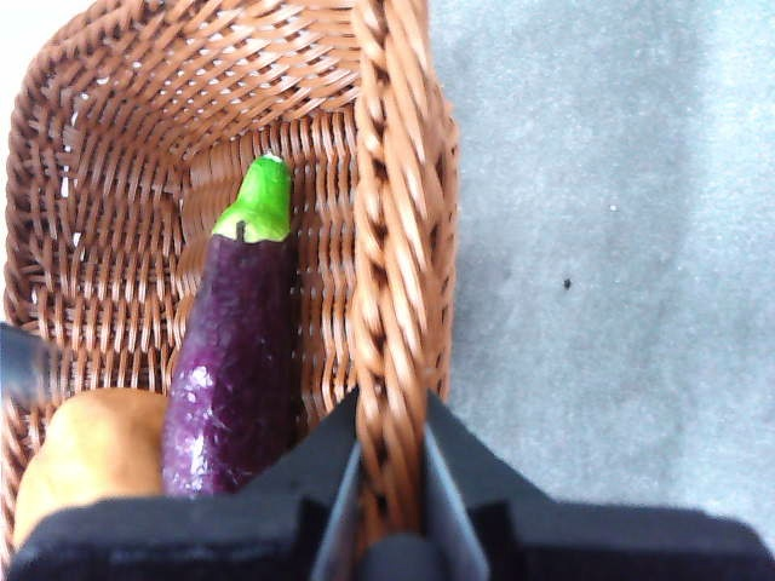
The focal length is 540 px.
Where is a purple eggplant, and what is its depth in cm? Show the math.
Pixel: (227, 423)
Edge pixels: (187, 324), (292, 326)
Size in pixels = √((292 − 187)² + (326 − 324)²) = 105 px
Actual size ≈ 3.5 cm
Distance from the camera = focal length × actual size ÷ size in pixels = 540 × 3.5 ÷ 105 = 18.0 cm
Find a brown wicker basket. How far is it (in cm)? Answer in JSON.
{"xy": [151, 99], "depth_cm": 22.4}
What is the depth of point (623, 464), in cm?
18.5
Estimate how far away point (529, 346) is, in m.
0.209
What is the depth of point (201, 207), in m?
0.251
